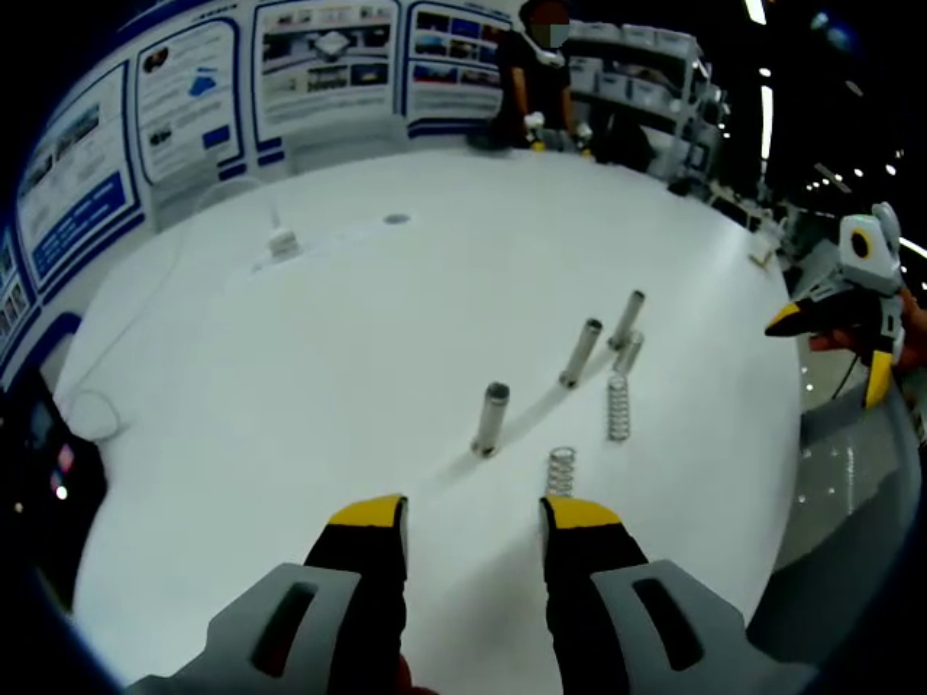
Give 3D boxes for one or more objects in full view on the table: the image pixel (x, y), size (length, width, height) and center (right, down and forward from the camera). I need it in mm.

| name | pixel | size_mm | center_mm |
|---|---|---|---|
| metal cylinder | [497, 396] | [13, 9, 58] | [13, 42, 158] |

